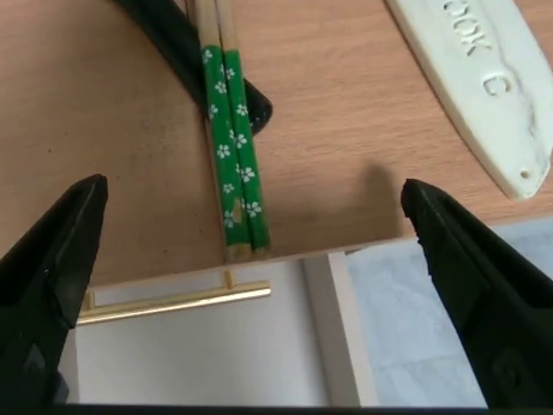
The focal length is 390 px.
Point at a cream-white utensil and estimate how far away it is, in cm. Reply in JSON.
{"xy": [481, 80], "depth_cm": 14.7}
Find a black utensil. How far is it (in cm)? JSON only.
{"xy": [182, 43], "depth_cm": 14.6}
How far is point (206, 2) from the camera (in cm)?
15.3
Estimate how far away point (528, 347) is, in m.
0.07
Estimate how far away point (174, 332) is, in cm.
46.0
